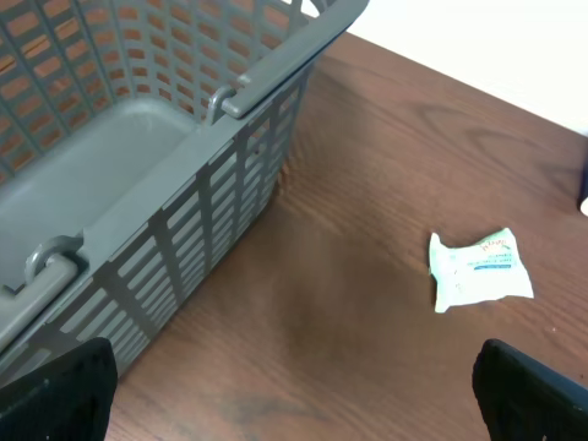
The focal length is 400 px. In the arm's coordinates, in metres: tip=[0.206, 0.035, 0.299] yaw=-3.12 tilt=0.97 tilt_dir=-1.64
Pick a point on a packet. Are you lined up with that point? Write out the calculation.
Packet: at (480, 275)
Spot straight below the gripper: (246, 422)
Gap right in the image ≈ 0.244 m
Gap up in the image ≈ 0.146 m
Image right, in the arm's axes = (cos(yaw), sin(yaw)) = (cos(-3.12), sin(-3.12)) = (-1.000, -0.022)
Image up, in the arm's axes = (-sin(yaw), cos(yaw)) = (0.022, -1.000)
Move = gap right × image right + gap up × image up = 0.244 × (-1.000, -0.022) + 0.146 × (0.022, -1.000) = (-0.241, -0.151) m
Goal = tip + move = (0.206, 0.035) + (-0.241, -0.151) = (-0.035, -0.116) m
Length of the move = √((-0.241)² + (-0.151)²) = 0.284 m
Lined up (within 0.02 m)? 0.284 ≥ 0.02, so no
